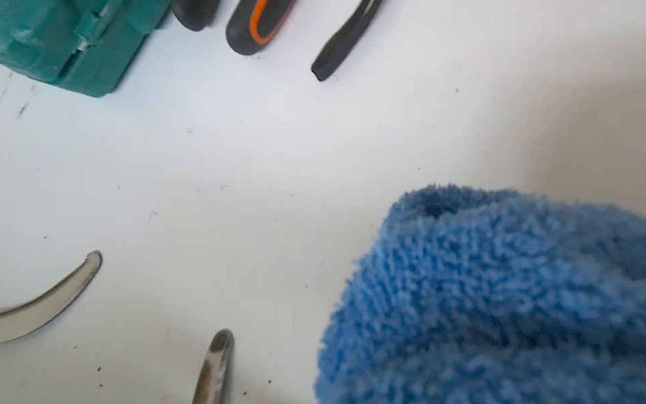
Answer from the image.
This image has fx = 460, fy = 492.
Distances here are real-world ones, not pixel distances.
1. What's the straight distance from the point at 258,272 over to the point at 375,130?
roughly 7.6 cm
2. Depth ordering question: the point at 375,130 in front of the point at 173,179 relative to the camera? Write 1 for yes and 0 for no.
1
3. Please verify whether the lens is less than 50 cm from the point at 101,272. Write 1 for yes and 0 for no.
1
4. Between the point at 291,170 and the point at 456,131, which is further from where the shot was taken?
the point at 291,170
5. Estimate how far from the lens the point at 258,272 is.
roughly 20.2 cm
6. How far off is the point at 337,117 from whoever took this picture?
roughly 19.8 cm
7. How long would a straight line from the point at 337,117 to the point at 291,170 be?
roughly 3.0 cm
